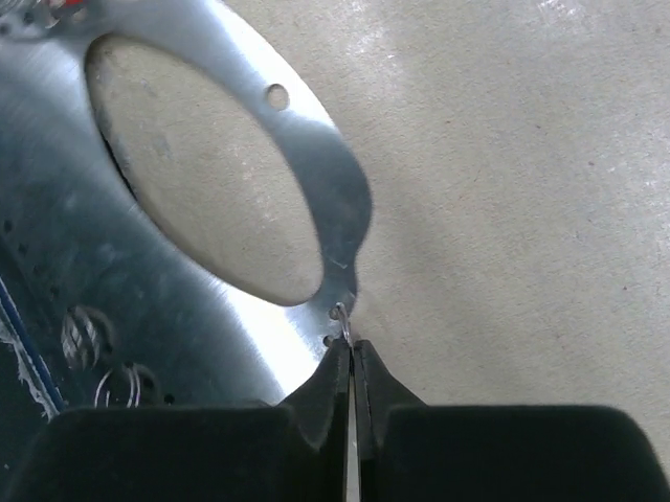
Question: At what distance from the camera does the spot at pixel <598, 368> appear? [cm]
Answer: about 13.9 cm

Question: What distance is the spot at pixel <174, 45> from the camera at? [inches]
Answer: about 6.2 in

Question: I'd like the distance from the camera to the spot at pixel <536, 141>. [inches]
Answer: about 5.4 in

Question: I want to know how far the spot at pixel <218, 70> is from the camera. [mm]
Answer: about 156 mm

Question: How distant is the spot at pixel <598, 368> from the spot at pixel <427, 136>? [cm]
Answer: about 9.2 cm

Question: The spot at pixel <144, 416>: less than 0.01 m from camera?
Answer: nope

